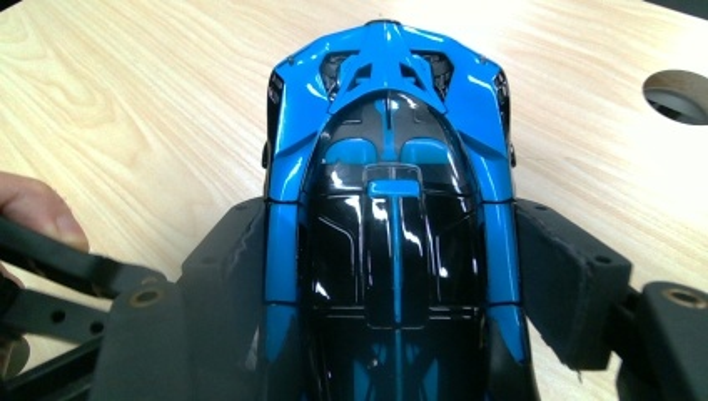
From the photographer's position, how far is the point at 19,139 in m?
0.279

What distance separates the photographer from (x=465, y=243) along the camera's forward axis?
75 millimetres

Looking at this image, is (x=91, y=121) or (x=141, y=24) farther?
(x=141, y=24)

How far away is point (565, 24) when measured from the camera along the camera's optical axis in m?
0.279

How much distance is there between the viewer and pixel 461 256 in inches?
2.93

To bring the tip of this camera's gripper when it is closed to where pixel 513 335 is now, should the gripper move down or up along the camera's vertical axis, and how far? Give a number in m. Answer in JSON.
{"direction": "down", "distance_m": 0.020}

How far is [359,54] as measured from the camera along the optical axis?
94 millimetres

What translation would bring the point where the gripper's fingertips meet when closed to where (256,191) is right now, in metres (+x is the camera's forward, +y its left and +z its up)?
(0.121, 0.071, 0.012)

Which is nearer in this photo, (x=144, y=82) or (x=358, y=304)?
(x=358, y=304)

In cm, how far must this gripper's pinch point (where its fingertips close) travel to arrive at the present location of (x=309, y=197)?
3.9

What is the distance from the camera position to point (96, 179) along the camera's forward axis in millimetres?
252

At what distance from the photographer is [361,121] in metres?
0.084

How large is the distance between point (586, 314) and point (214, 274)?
65 mm

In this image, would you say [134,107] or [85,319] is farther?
[134,107]

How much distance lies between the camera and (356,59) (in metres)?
0.093

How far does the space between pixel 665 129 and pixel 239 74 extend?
297mm

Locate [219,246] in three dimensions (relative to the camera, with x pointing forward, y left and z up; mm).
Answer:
(67, 25, -9)

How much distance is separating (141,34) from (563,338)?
392 millimetres

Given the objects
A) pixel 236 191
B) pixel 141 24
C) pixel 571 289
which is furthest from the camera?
pixel 141 24

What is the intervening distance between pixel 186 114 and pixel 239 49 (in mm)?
75

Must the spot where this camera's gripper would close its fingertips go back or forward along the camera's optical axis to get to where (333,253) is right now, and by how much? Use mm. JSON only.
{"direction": "back", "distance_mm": 37}

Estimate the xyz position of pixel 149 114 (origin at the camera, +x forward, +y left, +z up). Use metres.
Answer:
(0.277, 0.157, 0.066)

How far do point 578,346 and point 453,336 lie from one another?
0.88 inches

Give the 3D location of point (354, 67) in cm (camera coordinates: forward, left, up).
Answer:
(9.2, 0.0, 3.4)

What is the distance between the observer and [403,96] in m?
0.086

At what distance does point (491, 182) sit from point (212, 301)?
0.060 meters

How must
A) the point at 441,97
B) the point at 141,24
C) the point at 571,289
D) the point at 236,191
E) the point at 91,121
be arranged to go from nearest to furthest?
the point at 571,289 < the point at 441,97 < the point at 236,191 < the point at 91,121 < the point at 141,24
